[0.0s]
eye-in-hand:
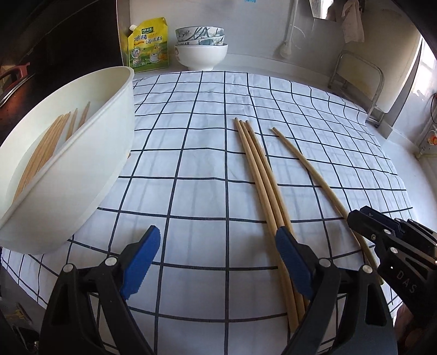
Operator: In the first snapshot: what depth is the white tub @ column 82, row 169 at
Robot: About 85 mm from the camera.
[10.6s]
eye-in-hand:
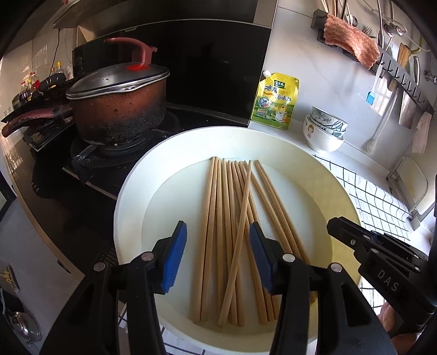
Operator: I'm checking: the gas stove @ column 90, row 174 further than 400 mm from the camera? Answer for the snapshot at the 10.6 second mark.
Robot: no
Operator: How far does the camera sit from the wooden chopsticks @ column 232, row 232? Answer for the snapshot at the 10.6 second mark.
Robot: I'd say 188 mm.
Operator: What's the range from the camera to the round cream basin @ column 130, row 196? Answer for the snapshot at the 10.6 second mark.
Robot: About 154 mm from the camera.
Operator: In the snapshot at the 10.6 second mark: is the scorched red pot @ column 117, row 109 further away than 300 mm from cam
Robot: no
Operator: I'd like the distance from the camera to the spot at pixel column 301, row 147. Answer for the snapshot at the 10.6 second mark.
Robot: The spot at pixel column 301, row 147 sits about 434 mm away.
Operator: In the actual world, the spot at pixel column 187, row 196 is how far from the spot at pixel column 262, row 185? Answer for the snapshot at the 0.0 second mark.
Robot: Looks like 68 mm.
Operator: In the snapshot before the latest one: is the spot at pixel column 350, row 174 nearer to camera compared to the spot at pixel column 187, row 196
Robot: no
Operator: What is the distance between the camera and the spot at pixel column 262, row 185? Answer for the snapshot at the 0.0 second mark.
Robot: Somewhere near 148 mm.
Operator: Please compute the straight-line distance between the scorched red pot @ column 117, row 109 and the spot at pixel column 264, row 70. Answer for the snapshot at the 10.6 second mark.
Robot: Best guess: 434 mm.
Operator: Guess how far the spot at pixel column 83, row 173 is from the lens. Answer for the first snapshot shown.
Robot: I'd estimate 87 mm.
